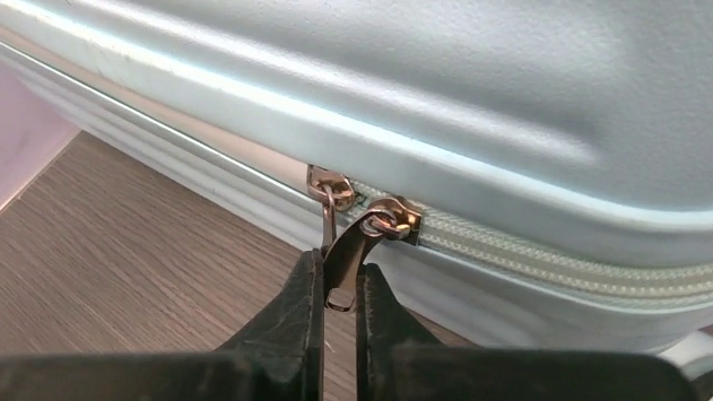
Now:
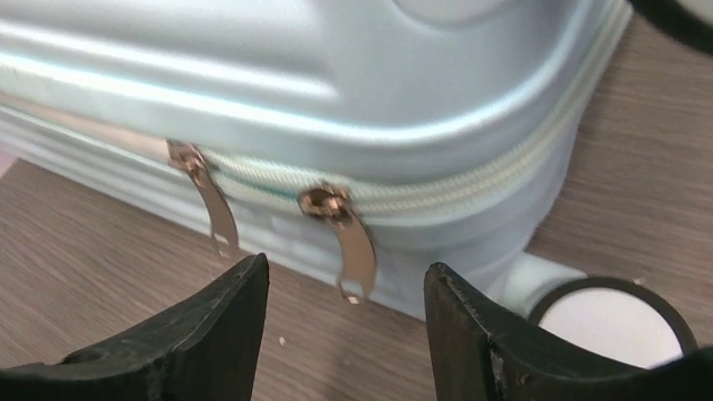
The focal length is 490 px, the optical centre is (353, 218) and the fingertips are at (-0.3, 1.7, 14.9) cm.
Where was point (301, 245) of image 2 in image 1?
[420, 284]
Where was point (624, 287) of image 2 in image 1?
out of view
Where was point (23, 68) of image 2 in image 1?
[138, 57]
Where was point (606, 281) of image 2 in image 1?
out of view
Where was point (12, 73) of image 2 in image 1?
[123, 60]
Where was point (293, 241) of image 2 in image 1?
[411, 278]
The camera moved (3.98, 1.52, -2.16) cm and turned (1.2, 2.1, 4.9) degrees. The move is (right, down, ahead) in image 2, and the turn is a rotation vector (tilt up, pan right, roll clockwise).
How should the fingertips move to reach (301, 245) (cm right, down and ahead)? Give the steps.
In image 1: (420, 284)
Lens distortion: small
Without the rotation = (420, 284) rotated by (-1.2, -2.1, -4.9) degrees = (408, 289)
Shift in x = 408 − 301 = 107 px
Pixels from centre = 408 − 353 = 55 px
Depth = (focal length × move right − pixels from centre × move ahead) ÷ shift = (490 × 3.98 − 55 × (-2.16)) ÷ 107 = (1950.2 − (-118.8)) ÷ 107 = 2069 ÷ 107 = 19.3 cm
Right of the camera = (x − centre x) × depth ÷ focal length = (301 − 353) × 19.3 ÷ 490 = -2.0 cm
Down from the camera = (y − centre y) × depth ÷ focal length = (245 − 218) × 19.3 ÷ 490 = 1.1 cm
Offset = (right, down, depth) − fingertips = (-2.0, 1.1, 19.3) − (-0.3, 1.7, 14.9) = (-1.7, -0.6, 4.4) cm
Between the fingers? no
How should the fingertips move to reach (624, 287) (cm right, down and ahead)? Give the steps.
In image 1: out of view, so can't triangulate
Depth ≈ 16.8 cm
Right of the camera = (x − centre x) × depth ÷ focal length = (624 − 353) × 16.8 ÷ 490 = 9.3 cm
Down from the camera = (y − centre y) × depth ÷ focal length = (287 − 218) × 16.8 ÷ 490 = 2.4 cm
Offset = (right, down, depth) − fingertips = (9.3, 2.4, 16.8) − (-0.3, 1.7, 14.9) = (9.6, 0.7, 1.9) cm
Between the fingers? no
